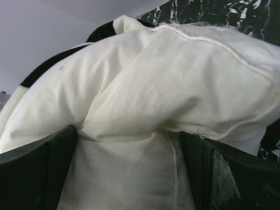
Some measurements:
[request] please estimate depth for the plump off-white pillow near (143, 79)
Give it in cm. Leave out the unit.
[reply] 12.1
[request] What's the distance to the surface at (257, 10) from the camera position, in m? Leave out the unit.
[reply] 0.243
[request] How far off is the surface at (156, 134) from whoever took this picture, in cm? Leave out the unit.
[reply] 12.8
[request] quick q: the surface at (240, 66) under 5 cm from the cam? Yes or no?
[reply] No.
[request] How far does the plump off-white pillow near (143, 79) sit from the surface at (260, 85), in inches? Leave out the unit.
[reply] 2.7
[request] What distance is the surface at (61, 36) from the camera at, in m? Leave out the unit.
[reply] 0.680
